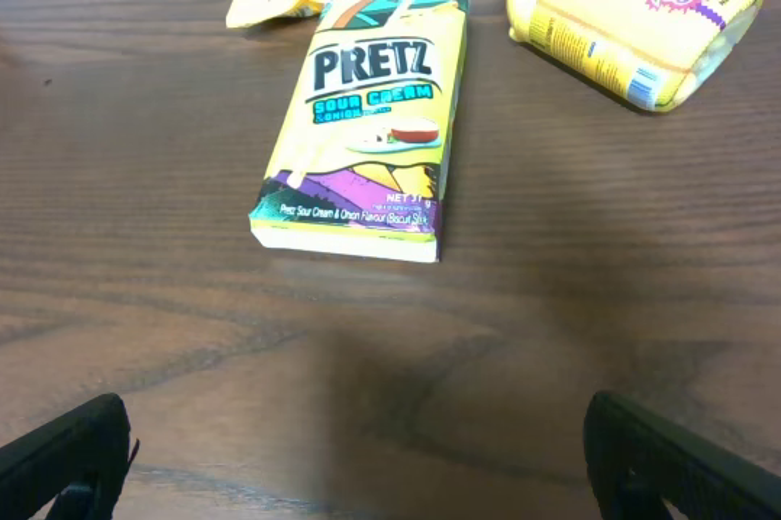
**Question:** If the yellow pack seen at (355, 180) and the yellow packet seen at (648, 45) are sorted by x with reverse=False, which ends up last, the yellow packet seen at (648, 45) or the yellow pack?
**Answer:** The yellow packet

**Question:** Of the yellow packet seen at (648, 45) or the yellow pack, which one would someone be wrong to call the one on the right in this photo?
**Answer:** The yellow pack

